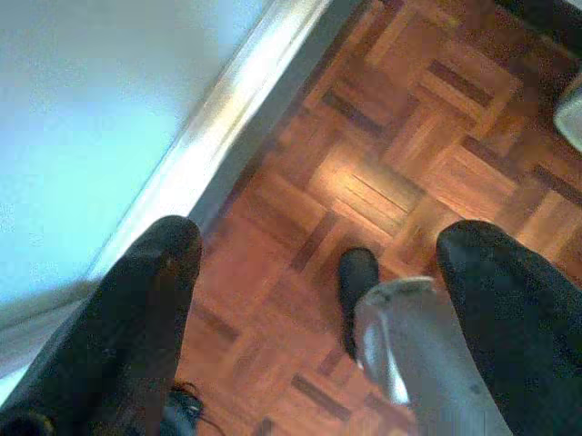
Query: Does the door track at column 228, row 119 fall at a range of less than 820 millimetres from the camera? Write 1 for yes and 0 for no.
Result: 1
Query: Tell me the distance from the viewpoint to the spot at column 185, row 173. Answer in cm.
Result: 48.3 centimetres
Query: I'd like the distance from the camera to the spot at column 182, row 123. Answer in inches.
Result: 18.4 inches
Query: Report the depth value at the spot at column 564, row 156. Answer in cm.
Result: 64.0 centimetres
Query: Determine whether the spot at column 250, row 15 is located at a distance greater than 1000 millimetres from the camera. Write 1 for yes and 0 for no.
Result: 0
